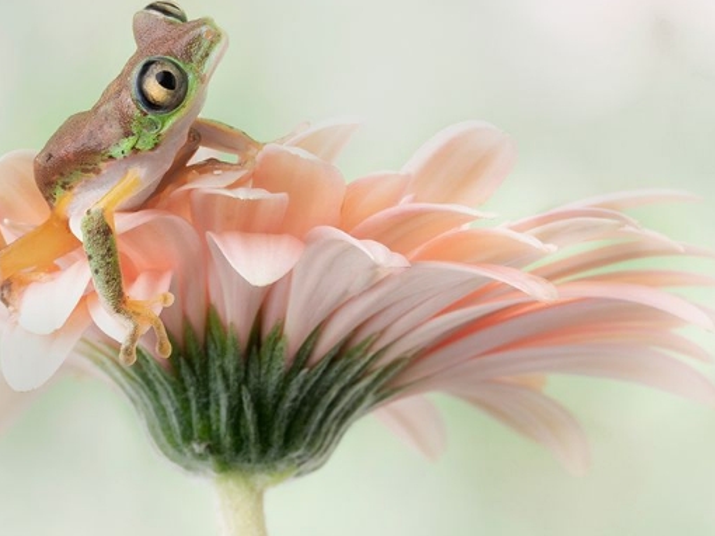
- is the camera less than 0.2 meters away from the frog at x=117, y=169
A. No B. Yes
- B.
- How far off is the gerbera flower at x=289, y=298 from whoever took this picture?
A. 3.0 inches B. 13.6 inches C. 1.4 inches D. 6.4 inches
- D.
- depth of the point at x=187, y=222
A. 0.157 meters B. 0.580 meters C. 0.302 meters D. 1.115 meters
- A.
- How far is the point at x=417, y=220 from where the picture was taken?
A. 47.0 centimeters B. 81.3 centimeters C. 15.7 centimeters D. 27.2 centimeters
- C.
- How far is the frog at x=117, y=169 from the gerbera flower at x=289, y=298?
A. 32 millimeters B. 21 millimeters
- B.
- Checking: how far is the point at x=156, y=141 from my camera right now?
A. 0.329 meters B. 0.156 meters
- B.
